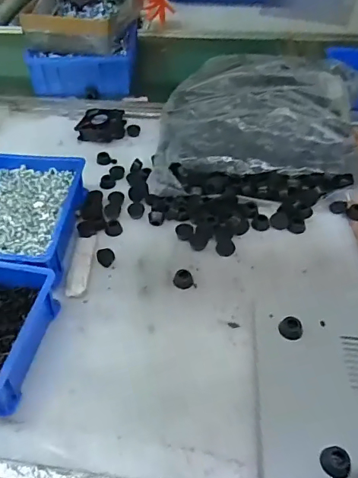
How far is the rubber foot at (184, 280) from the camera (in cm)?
56.2
